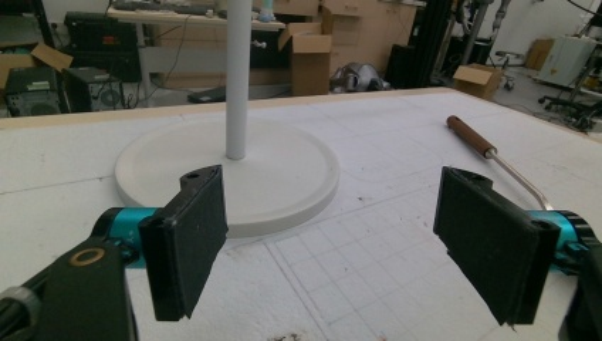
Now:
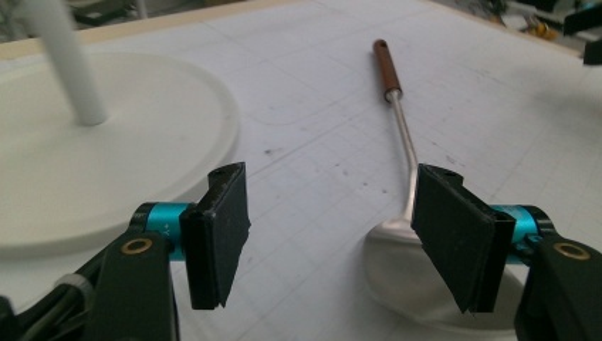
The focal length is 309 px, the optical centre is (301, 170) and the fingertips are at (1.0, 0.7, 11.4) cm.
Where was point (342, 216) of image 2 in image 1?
[423, 254]
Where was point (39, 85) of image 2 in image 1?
[201, 131]
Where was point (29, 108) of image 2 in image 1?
[195, 143]
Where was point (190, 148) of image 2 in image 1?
[302, 185]
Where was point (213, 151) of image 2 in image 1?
[319, 190]
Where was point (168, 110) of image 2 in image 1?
[286, 158]
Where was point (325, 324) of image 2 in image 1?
[408, 328]
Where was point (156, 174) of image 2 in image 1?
[278, 198]
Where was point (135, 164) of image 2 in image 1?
[263, 188]
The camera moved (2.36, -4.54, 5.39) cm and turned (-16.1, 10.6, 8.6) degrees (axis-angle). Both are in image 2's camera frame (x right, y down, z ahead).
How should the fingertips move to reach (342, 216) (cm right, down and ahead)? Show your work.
Match in image 1: (423, 254)
Lens distortion: small
With the camera's turn undone = (423, 254) rotated by (16.1, -10.6, -8.6) degrees = (362, 150)
Parallax in y = 150 - 216 = -66 px
Pixels from centre = 150 - 170 = -20 px
Depth = (focal length * move down - pixels from centre * move ahead) / parallax = (309 * (-4.54) - (-20) * 5.39) / (-66) = (-1402.86 - (-107.8)) / (-66) = -1295.06 / (-66) = 19.6 cm
Right of the camera = (x - centre x) * depth / focal length = (342 - 301) * 19.6 / 309 = 2.6 cm
Down from the camera = (y - centre y) * depth / focal length = (216 - 170) * 19.6 / 309 = 2.9 cm
From the fingertips = (right, down, depth) - fingertips = (2.6, 2.9, 19.6) - (1.0, 0.7, 11.4) = (1.6, 2.2, 8.2) cm
Is that point where the fingertips would close? no
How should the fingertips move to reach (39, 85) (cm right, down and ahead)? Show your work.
Match in image 1: (201, 131)
Lens distortion: small
With the camera's turn undone = (201, 131) rotated by (16.1, -10.6, -8.6) degrees = (109, 53)
Parallax in x = 109 - 39 = 70 px
Pixels from centre = 109 - 301 = -192 px
Depth = (focal length * move right - pixels from centre * move ahead) / parallax = (309 * 2.36 - (-192) * 5.39) / 70 = (729.24 - (-1034.88)) / 70 = 1764.12 / 70 = 25.2 cm
Right of the camera ~ -21.6 cm
Down from the camera ~ -6.9 cm
From the fingertips = (right, down, depth) - fingertips = (-21.6, -6.9, 25.2) - (1.0, 0.7, 11.4) = (-22.6, -7.6, 13.8) cm
Is that point where the fingertips would close? no
